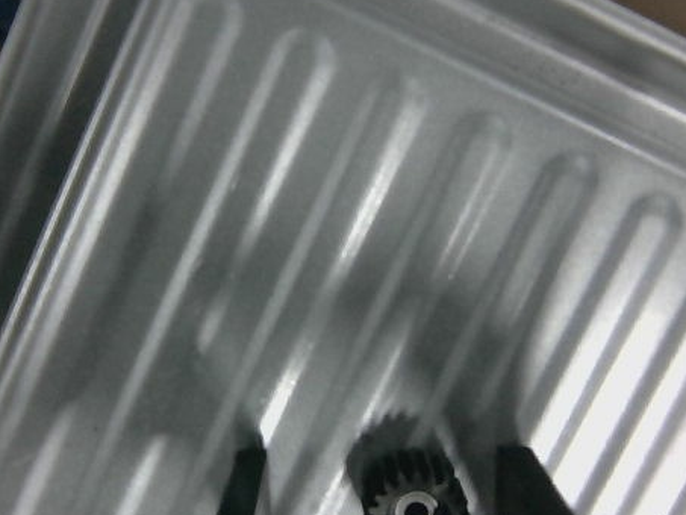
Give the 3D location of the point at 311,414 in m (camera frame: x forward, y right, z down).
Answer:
(0.151, -0.007, 0.033)

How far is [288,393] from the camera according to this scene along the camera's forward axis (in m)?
0.15

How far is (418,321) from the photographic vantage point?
0.15 meters

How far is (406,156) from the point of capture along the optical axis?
14.4cm

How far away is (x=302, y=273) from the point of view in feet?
0.48

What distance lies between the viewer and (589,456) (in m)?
0.16

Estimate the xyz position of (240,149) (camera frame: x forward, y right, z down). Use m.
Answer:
(0.142, -0.021, -0.022)

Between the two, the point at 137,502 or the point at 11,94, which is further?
the point at 137,502

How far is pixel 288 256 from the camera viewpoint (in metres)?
0.15

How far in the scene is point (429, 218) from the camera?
0.481 ft

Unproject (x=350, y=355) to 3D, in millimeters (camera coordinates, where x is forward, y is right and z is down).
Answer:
(150, 2, 21)

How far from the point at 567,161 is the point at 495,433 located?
0.197ft

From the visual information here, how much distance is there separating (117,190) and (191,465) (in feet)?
0.20

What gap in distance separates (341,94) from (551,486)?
8.5 cm

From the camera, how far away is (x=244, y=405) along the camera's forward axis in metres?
0.15

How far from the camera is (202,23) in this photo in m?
0.14

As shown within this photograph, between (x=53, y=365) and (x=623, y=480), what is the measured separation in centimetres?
12.5

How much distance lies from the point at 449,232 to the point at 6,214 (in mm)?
90

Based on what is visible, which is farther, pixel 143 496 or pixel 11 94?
pixel 143 496

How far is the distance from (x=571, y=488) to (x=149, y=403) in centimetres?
9.4
